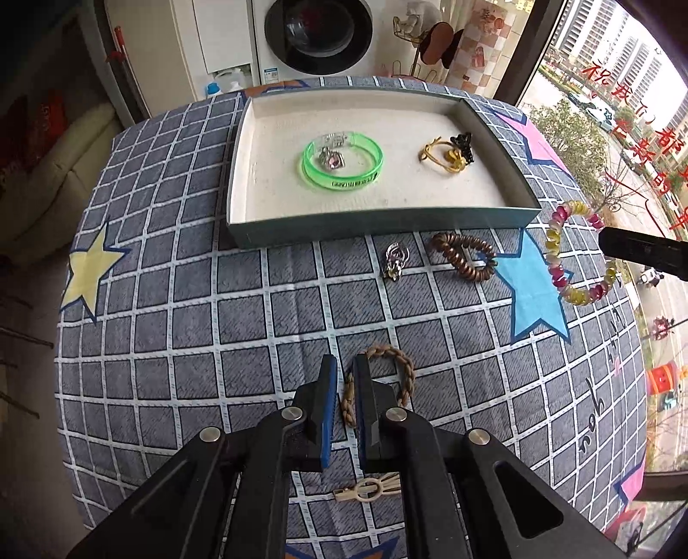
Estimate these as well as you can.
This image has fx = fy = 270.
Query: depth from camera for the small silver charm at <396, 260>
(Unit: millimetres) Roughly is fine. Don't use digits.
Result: two hundred five millimetres
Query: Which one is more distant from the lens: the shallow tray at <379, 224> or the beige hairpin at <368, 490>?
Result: the shallow tray
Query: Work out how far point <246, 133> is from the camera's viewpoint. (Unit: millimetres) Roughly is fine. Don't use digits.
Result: two hundred thirty-seven millimetres
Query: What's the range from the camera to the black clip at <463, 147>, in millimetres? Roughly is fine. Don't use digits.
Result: two hundred fifty-two millimetres
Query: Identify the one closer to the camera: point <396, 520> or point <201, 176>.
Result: point <396, 520>
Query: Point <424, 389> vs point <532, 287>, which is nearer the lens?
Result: point <424, 389>
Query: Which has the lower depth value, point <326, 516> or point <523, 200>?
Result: point <326, 516>
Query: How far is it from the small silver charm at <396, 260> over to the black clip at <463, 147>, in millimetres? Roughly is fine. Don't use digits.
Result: one hundred eighty millimetres
